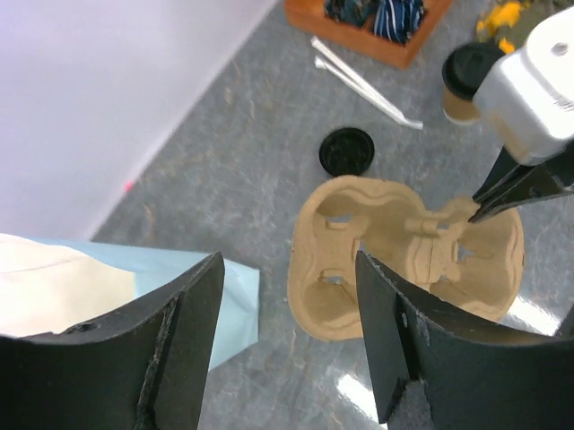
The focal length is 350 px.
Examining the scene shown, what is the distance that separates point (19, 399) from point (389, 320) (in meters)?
0.083

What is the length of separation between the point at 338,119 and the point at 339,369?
40.6 centimetres

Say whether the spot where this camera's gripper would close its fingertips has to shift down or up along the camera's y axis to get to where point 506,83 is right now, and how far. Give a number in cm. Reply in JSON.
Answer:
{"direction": "up", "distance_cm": 7.0}

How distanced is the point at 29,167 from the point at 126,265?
1.106 ft

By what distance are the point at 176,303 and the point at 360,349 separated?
1.515ft

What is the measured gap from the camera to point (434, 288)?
29.3 centimetres

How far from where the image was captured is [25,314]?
0.323 m

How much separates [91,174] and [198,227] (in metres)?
0.212

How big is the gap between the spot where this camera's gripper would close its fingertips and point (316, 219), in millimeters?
101

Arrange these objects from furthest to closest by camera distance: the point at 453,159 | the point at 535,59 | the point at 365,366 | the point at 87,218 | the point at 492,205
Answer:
1. the point at 87,218
2. the point at 453,159
3. the point at 365,366
4. the point at 492,205
5. the point at 535,59

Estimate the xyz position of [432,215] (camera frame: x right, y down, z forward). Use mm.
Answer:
(100, -1, 249)

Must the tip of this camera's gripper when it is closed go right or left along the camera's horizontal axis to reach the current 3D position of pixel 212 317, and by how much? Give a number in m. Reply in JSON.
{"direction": "left", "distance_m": 0.028}

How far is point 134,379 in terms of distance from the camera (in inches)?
2.64

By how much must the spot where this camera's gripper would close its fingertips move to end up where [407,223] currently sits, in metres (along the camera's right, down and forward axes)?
(0.084, -0.014, 0.102)

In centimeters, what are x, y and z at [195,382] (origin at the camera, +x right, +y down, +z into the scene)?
(-3.0, 5.2, 10.9)

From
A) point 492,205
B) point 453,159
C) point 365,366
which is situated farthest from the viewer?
point 453,159

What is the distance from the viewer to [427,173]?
0.551 meters

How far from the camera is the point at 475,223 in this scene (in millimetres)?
281

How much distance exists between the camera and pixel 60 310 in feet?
1.056

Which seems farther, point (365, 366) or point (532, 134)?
point (365, 366)

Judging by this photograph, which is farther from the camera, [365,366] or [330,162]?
[330,162]

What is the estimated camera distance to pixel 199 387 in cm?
11.3

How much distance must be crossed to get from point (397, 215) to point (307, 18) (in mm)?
547

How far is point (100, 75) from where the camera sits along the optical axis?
21.16 inches

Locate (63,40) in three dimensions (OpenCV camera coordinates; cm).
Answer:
(-31.3, -24.1, 47.5)

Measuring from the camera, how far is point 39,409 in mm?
47
